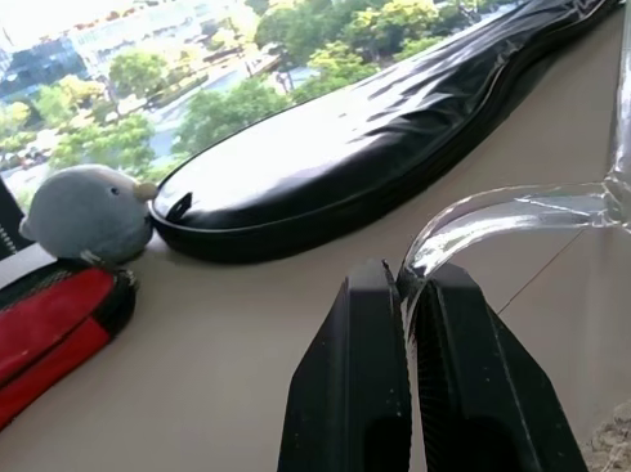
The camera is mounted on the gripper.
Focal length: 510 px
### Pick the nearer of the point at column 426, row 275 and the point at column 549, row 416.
point at column 549, row 416

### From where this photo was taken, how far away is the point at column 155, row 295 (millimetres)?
395

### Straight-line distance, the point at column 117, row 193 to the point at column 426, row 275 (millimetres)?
405

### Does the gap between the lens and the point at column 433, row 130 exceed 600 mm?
No.

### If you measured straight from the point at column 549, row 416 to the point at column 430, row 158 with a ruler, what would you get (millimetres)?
350

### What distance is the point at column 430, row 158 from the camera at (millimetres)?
394

